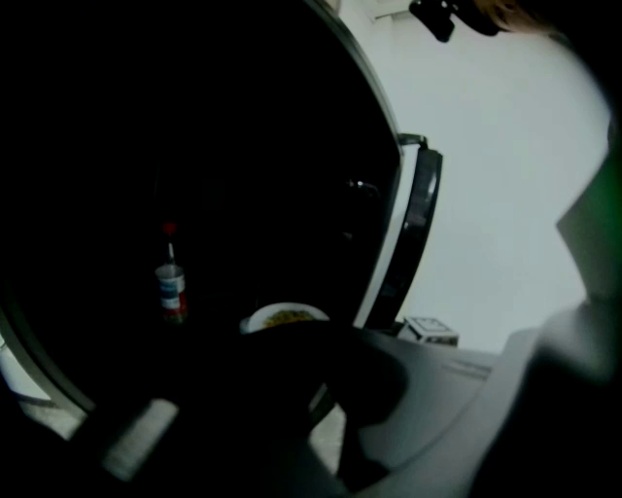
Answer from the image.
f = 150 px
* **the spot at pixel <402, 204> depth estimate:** 8 in
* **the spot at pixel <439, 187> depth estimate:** 7 in
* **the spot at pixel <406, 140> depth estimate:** 7 in
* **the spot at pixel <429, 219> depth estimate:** 8 in
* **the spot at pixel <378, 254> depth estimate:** 9 in
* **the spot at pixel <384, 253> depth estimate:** 9 in
